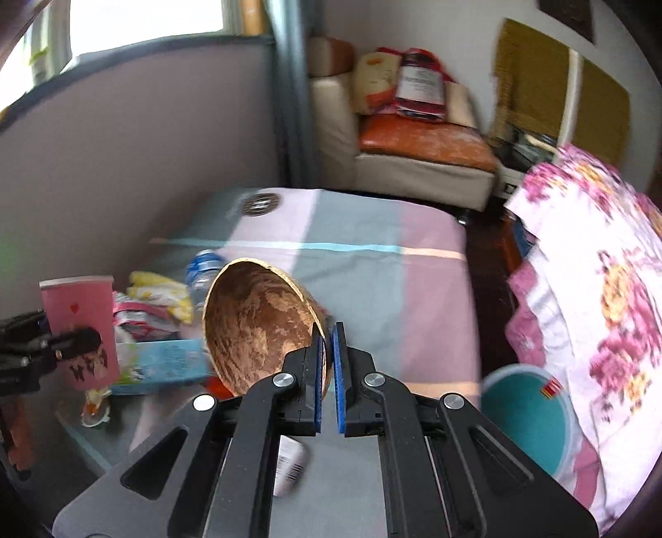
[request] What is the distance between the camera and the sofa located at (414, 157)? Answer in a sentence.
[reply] The z-distance from the camera to the sofa located at (414, 157) is 96.4 centimetres.
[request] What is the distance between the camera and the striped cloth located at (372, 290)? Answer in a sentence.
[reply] The z-distance from the camera to the striped cloth located at (372, 290) is 32.4 centimetres.
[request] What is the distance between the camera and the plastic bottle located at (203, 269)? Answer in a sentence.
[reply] The z-distance from the camera to the plastic bottle located at (203, 269) is 27.9 centimetres.
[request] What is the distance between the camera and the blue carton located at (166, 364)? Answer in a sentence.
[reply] The z-distance from the camera to the blue carton located at (166, 364) is 20.9 centimetres.
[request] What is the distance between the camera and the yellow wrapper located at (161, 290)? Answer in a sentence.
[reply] The z-distance from the camera to the yellow wrapper located at (161, 290) is 30.5 centimetres.
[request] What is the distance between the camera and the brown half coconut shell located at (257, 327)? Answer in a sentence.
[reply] The z-distance from the camera to the brown half coconut shell located at (257, 327) is 16.9 centimetres.
